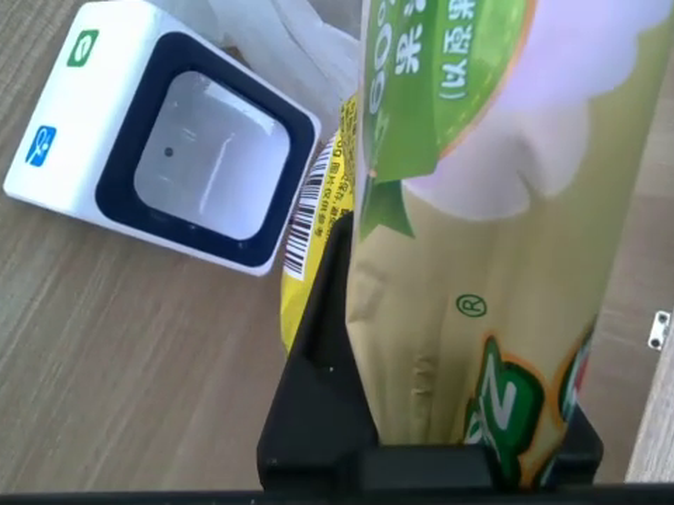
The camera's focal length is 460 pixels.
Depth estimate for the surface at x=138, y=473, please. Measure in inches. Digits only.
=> 11.1
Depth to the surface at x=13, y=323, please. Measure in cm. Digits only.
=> 22.0
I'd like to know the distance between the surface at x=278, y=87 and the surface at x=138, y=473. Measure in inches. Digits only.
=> 9.6
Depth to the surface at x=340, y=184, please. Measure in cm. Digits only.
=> 11.6
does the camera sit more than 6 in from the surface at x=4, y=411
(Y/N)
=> Y.
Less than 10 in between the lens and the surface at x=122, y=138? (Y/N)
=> Y.
